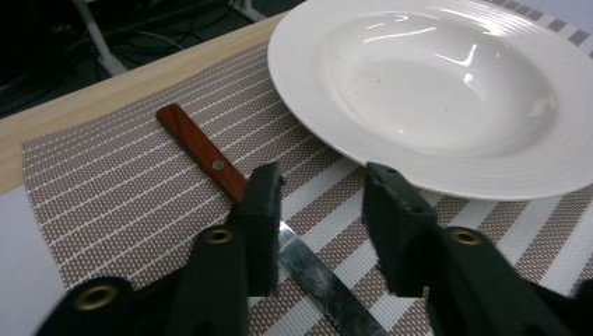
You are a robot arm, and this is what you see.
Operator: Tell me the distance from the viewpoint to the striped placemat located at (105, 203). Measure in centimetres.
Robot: About 15.9 centimetres
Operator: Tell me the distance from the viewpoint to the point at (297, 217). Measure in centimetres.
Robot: About 15.8 centimetres
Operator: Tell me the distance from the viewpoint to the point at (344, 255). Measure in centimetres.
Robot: About 14.8 centimetres
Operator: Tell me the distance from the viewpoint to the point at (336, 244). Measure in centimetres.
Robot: About 15.1 centimetres
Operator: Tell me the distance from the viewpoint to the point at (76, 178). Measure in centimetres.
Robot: About 16.7 centimetres
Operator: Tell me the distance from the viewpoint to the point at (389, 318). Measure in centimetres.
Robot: About 13.1 centimetres
